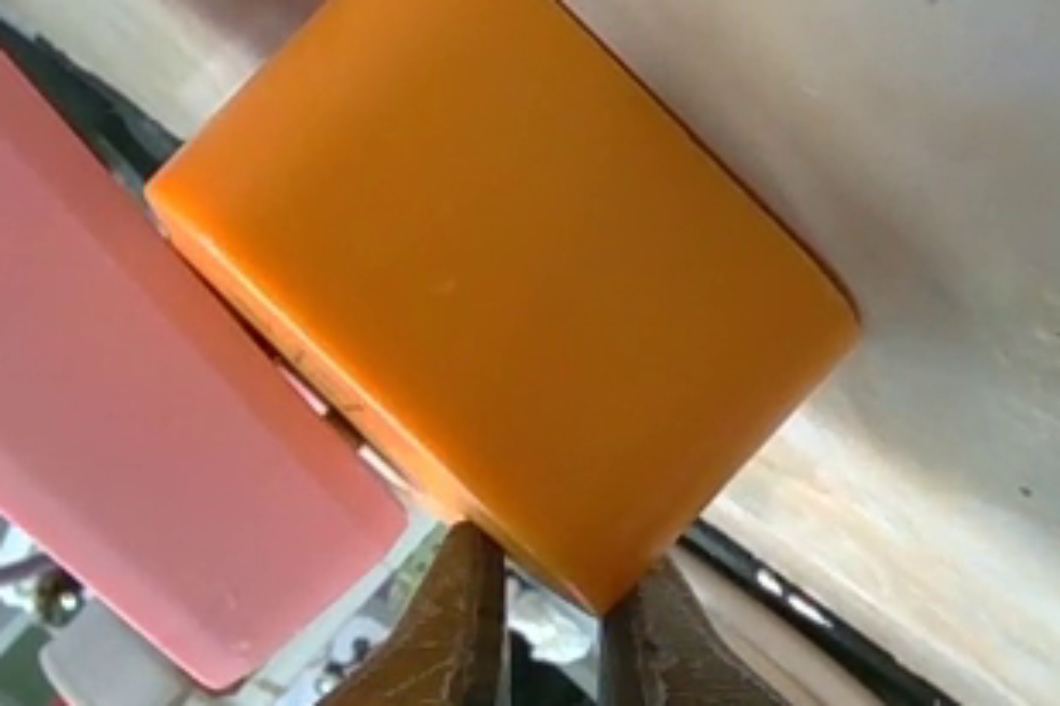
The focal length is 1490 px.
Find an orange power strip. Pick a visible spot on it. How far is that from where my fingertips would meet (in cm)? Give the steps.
Where the fingertips would meet: pixel (572, 544), depth ≈ 14.9 cm
Orange power strip: pixel (512, 313), depth ≈ 10.9 cm
Ahead = object depth - fingertip depth = 10.9 - 14.9 = -4.0 cm
Right of the fingertips ≈ -0.3 cm
Down from the fingertips ≈ -2.2 cm
Distance = sqrt(ahead^2 + right^2 + down^2) = sqrt((-4.0)^2 + (-0.3)^2 + (-2.2)^2) = 4.6 cm
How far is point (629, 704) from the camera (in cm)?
9.9
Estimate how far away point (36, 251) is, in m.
0.134
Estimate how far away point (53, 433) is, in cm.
14.3
